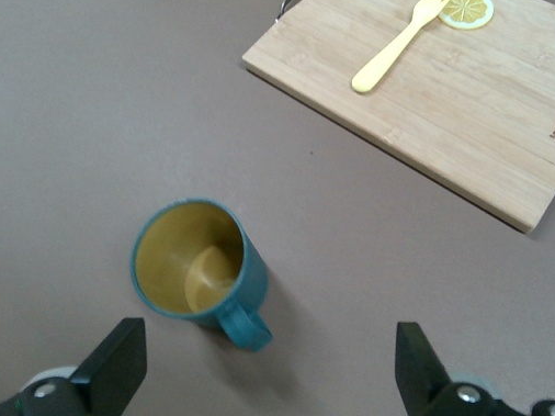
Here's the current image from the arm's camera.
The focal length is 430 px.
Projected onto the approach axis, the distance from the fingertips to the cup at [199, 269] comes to 21.2 cm.
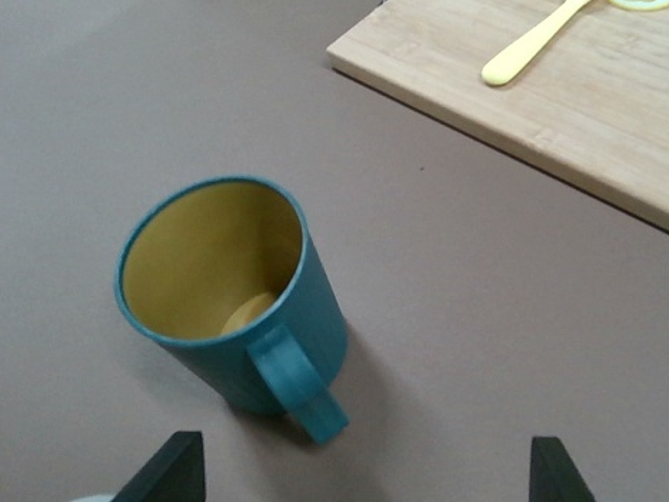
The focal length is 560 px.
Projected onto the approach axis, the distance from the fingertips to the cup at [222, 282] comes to 13.6 cm.
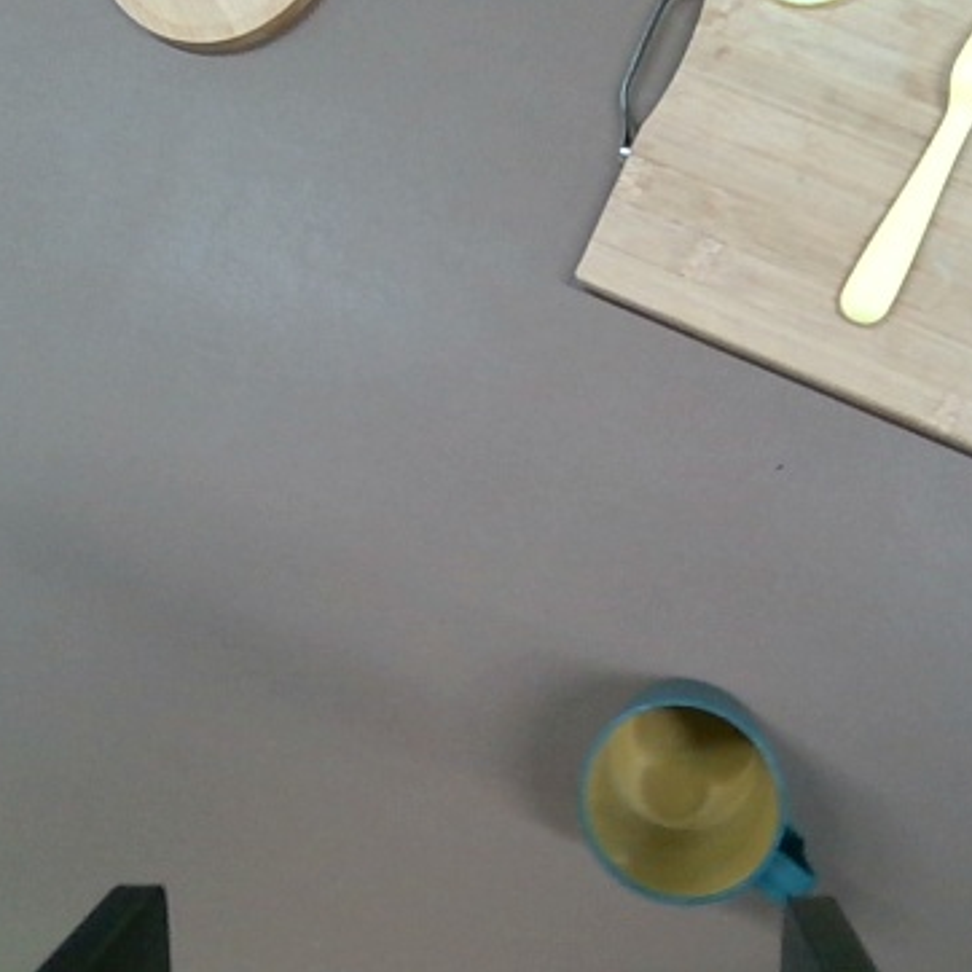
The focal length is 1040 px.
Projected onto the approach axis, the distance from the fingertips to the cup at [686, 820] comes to 32.0 cm.
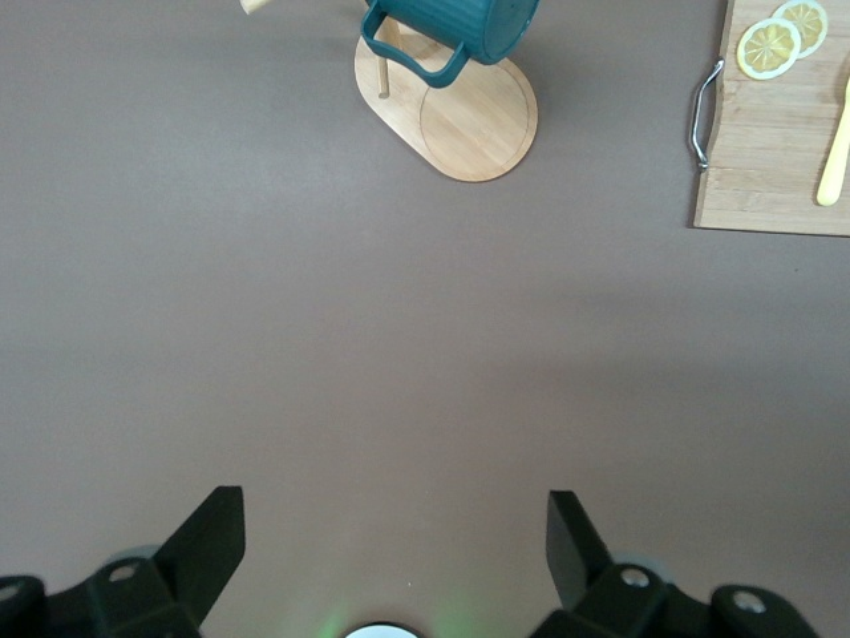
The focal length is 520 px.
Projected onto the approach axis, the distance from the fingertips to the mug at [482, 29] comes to 16.5 cm.
